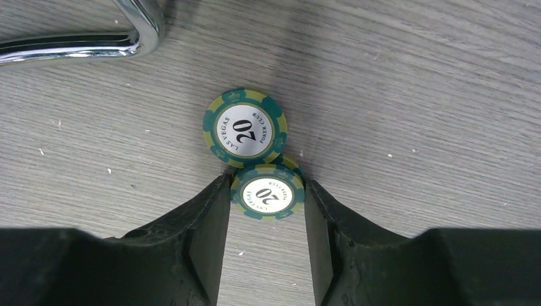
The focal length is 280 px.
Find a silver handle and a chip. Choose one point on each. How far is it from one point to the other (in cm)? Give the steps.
Silver handle: pixel (51, 50), depth ~ 10.6 cm
Chip: pixel (245, 123), depth ~ 12.7 cm
Gap across the image ~ 7.8 cm
Depth gap = 12.7 - 10.6 = 2.1 cm
Distance = sqrt(gap across the image**2 + depth gap**2) = sqrt(7.8**2 + 2.1**2) = 8.1 cm
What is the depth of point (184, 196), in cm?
15.8
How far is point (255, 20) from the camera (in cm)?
10.9
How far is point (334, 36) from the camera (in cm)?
11.1
